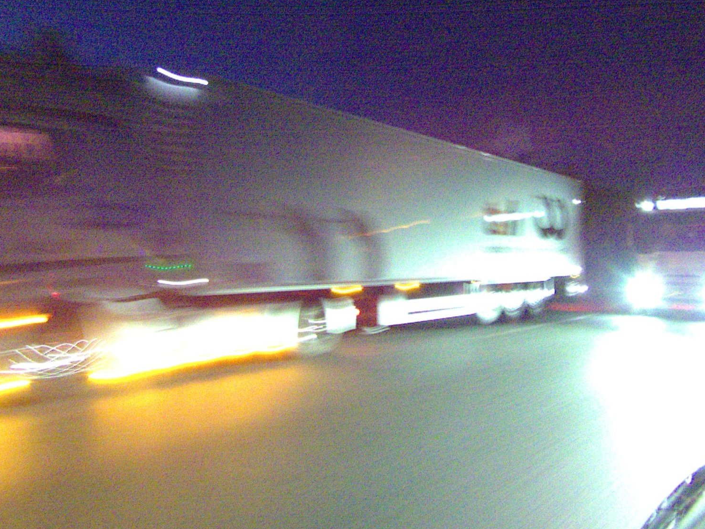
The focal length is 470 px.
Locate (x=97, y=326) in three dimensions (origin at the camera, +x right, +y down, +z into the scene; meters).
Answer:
(-2.94, 0.69, 5.19)

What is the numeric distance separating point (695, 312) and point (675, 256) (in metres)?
2.25

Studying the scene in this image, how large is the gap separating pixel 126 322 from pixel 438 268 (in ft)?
20.3

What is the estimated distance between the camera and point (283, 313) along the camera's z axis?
23.4ft

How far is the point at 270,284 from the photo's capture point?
270 inches

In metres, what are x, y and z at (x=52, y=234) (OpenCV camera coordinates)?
(-3.29, -0.31, 4.88)

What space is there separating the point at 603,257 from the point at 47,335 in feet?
173

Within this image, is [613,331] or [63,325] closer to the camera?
[63,325]

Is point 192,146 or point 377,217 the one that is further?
point 377,217

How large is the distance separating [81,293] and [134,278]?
0.61 m

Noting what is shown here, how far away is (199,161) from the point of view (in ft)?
21.0

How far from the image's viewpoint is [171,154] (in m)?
5.84

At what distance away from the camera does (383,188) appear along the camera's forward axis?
8.71m

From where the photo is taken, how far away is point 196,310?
6092mm

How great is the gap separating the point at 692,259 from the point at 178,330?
46.4 ft

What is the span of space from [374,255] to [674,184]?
11948 millimetres

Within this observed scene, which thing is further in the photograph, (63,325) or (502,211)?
(502,211)

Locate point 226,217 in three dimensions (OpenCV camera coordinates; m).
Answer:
(-1.74, -0.62, 6.34)

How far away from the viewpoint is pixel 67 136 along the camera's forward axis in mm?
5049

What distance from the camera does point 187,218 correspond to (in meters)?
6.03

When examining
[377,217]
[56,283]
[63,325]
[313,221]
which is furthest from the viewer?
[377,217]

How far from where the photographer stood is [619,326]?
38.6ft

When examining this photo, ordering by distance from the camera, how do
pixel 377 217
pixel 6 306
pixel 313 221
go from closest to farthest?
pixel 6 306 < pixel 313 221 < pixel 377 217
